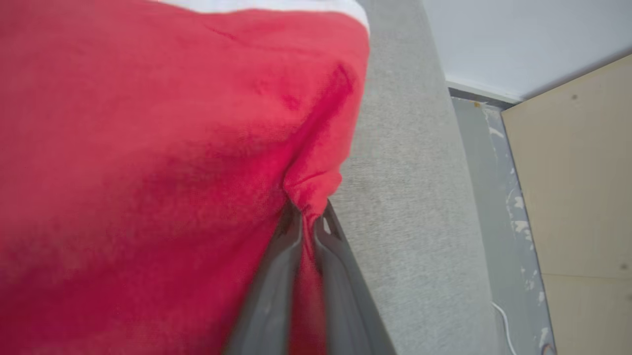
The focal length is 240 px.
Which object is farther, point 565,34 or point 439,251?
point 565,34

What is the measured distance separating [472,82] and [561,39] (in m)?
0.186

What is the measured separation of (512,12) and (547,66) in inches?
10.04

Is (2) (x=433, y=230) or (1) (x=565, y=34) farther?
(1) (x=565, y=34)

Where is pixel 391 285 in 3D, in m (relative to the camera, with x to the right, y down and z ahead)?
(0.049, 0.058, 0.156)

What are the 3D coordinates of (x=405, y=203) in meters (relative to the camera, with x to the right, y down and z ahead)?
(0.066, 0.005, 0.177)

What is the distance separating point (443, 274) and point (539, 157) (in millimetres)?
785

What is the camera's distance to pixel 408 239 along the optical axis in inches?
6.73

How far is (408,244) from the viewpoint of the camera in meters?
0.170

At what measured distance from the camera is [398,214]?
17.2 centimetres

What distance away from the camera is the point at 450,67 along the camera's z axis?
1.836ft

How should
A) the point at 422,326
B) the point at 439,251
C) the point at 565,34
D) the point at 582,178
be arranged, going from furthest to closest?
the point at 582,178
the point at 565,34
the point at 439,251
the point at 422,326

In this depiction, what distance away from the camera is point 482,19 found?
0.442m

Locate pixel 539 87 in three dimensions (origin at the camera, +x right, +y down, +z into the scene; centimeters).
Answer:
(63.6, -31.1, 65.0)

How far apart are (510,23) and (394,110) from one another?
49.9cm

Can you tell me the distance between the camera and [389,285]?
155 millimetres

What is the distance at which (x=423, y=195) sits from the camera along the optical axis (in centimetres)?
18.5

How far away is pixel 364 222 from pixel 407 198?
0.147ft

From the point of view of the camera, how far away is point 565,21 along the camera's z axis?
44.5 centimetres

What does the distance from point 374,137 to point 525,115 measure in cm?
85.2

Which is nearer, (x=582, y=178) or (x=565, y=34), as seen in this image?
(x=565, y=34)

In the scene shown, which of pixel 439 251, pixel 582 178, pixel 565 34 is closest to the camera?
pixel 439 251

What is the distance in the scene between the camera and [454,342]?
0.169 metres
